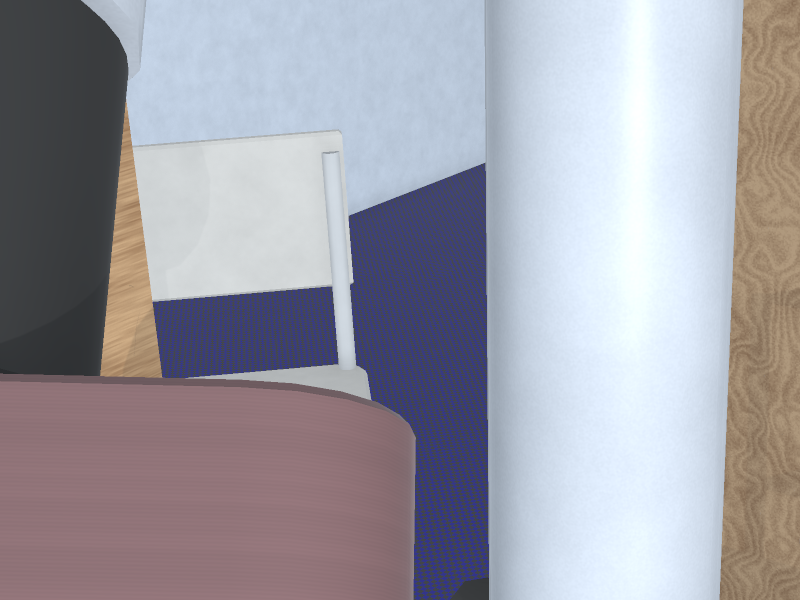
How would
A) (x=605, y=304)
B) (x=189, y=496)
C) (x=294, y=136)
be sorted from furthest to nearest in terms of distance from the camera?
1. (x=294, y=136)
2. (x=605, y=304)
3. (x=189, y=496)

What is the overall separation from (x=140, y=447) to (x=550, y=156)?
6.94 inches

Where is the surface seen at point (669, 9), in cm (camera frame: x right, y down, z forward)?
(5.9, -6.4, 31.4)

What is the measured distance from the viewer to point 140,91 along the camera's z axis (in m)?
3.970

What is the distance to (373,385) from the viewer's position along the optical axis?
11.168 feet

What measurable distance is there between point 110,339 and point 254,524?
0.651 metres

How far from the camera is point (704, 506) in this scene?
0.354m

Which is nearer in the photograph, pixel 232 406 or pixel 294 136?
pixel 232 406

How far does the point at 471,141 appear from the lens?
5.169 meters

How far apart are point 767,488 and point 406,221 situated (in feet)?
10.040

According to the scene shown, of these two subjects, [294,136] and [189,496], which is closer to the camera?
[189,496]

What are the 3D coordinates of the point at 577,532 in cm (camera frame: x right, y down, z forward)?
(4.3, 5.6, 34.8)

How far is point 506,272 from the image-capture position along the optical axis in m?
0.345

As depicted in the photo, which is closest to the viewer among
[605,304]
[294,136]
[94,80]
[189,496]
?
[189,496]

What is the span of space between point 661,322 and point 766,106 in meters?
1.215

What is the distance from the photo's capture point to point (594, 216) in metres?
0.326

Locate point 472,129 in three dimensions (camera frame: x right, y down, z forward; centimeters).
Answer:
(26.1, -61.4, 516.1)

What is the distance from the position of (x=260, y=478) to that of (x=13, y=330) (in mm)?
41

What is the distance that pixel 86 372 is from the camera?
7.82 inches

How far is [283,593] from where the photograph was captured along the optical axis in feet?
0.545

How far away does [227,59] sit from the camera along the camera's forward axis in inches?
165.18

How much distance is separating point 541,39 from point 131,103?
3745mm

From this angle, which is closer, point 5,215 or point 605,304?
point 5,215
